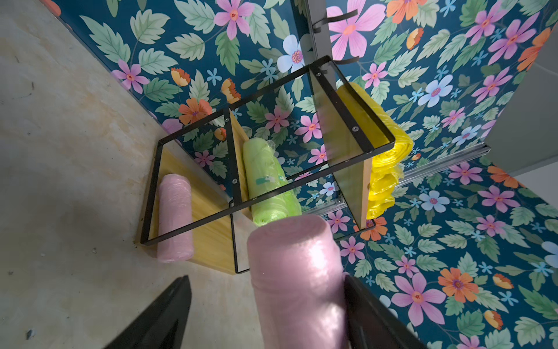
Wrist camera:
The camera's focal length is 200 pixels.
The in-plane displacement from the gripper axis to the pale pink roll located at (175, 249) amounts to 14.4 cm left and 13.9 cm down.
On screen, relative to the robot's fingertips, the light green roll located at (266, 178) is higher.
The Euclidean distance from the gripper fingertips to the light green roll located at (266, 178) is 19.9 cm.
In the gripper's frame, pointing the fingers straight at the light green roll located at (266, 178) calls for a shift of 0.5 cm left and 4.6 cm down.
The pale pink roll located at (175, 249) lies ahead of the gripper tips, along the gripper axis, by 15.7 cm.
